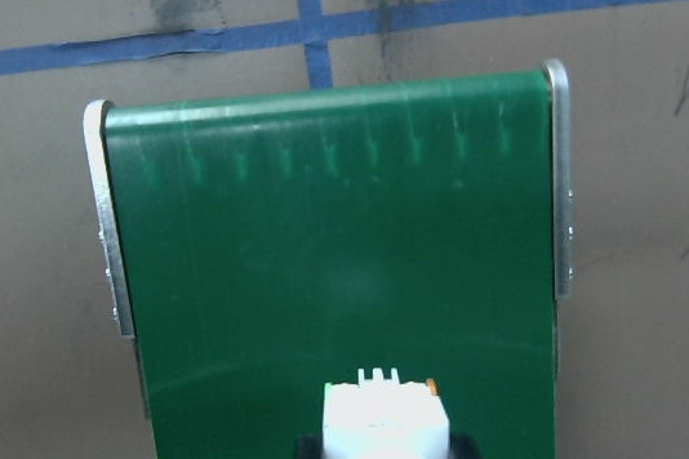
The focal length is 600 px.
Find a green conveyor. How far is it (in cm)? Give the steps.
Pixel: (314, 236)
Edge pixels: (122, 323), (553, 290)
Span in the image = √((553 − 122)² + (323 − 290)²) = 432 px
Actual span ≈ 15.3 cm
Depth = focal length × actual span ÷ span in the image = 600 × 15.3 ÷ 432 = 21.2 cm
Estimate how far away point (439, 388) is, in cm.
21.9
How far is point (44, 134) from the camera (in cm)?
26.6
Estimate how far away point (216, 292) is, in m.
0.210
